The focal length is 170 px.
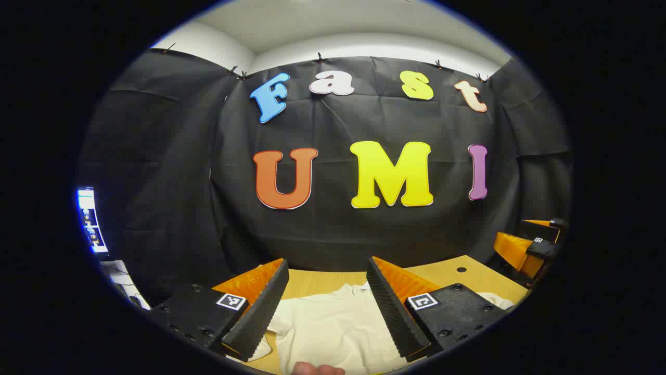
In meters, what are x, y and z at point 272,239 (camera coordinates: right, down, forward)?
(-0.280, 0.264, 0.723)

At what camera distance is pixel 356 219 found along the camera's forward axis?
685 millimetres

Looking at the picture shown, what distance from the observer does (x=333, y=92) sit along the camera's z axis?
2.385 feet

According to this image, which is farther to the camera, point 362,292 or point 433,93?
point 433,93

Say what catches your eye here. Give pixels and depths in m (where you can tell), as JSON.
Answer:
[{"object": "cream garment", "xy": [333, 328]}, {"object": "black cloth wall", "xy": [364, 229], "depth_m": 0.681}, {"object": "lit screen", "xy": [90, 219]}, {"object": "wooden table", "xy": [447, 273], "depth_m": 0.517}]

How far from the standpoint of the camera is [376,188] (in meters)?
0.68

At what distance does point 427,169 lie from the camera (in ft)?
2.12

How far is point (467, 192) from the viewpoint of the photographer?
59.1cm

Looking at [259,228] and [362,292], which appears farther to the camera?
[259,228]

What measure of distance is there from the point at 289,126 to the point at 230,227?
2.166 feet

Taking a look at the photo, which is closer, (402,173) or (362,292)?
(362,292)

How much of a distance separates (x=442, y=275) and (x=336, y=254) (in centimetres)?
49.7

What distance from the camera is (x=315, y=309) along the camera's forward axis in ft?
1.24

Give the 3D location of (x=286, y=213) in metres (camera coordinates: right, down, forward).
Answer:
(-0.202, 0.115, 0.721)

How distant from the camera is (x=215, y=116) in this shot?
2.264 ft

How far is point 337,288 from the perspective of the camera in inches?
20.96

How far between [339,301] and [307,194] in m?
0.51

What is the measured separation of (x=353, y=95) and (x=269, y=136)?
19.14 inches
